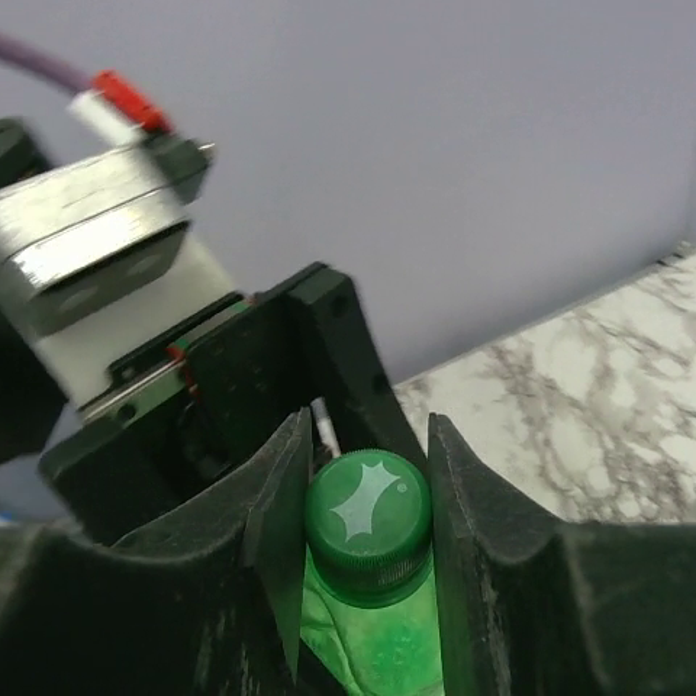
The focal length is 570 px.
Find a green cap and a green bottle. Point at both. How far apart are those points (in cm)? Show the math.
Green cap: pixel (367, 511), depth ~ 11.7 cm
Green bottle: pixel (380, 587), depth ~ 11.9 cm
Difference across the image ~ 1.7 cm
Depth difference = 11.9 - 11.7 = 0.2 cm
Straight-line distance = sqrt(difference across the image**2 + depth difference**2) = sqrt(1.7**2 + 0.2**2) = 1.7 cm
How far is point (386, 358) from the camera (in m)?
0.802
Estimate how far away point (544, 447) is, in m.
0.684
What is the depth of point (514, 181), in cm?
69.9
